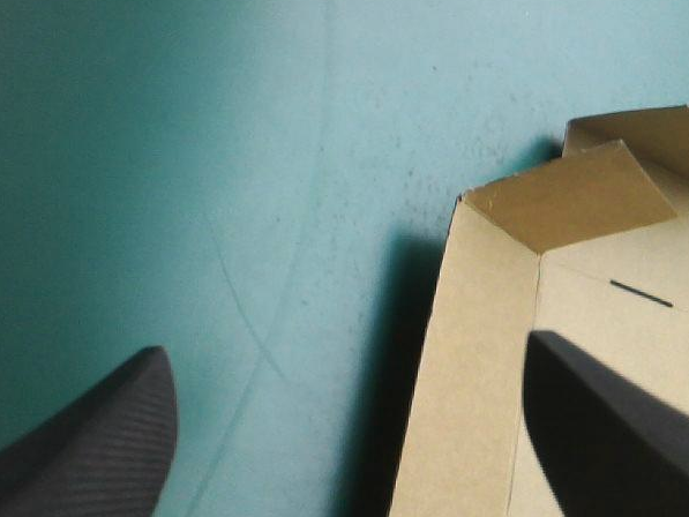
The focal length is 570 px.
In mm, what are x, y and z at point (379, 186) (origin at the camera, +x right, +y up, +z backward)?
(22, 46, -364)

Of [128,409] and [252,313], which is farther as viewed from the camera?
[252,313]

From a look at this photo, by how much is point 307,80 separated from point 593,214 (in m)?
0.191

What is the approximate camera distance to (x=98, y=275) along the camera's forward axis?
0.291 meters

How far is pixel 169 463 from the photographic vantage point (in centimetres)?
11.5

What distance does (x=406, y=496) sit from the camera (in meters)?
0.299

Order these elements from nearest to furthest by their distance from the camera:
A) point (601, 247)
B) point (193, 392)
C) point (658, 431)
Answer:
point (658, 431) → point (193, 392) → point (601, 247)

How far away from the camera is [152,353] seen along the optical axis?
0.113 metres

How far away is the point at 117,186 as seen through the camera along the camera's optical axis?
0.303 meters

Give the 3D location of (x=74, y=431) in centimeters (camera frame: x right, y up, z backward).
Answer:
(-4.0, -2.5, -8.6)

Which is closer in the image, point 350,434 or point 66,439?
point 66,439

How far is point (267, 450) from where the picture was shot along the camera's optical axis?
12.04 inches

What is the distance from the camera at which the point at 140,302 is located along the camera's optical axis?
29.6 centimetres

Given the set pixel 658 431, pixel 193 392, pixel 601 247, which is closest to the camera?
pixel 658 431

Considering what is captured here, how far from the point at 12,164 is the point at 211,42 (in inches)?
5.21

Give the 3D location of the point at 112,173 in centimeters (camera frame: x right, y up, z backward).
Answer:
(-12.3, 4.5, -30.3)

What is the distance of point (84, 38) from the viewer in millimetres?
313

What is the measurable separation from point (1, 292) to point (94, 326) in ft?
0.143

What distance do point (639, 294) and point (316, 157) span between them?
26.5 centimetres

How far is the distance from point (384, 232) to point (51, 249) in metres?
0.187

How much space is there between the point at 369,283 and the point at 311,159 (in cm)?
8.4

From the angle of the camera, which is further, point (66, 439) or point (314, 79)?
point (314, 79)

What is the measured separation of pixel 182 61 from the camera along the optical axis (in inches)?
13.06
